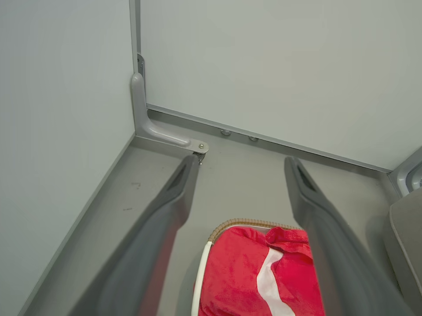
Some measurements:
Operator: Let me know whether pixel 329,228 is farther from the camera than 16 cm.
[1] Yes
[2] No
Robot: 2
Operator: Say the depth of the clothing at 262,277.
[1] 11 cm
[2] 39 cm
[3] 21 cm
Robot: 2
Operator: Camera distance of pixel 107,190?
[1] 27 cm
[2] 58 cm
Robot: 2
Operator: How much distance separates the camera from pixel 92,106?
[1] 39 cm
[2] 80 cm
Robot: 1
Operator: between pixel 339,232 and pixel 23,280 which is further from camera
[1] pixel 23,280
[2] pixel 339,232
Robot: 1
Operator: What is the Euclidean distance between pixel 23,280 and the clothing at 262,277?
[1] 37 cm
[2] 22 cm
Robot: 1
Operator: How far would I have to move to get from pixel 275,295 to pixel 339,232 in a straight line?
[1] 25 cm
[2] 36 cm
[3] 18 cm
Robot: 2
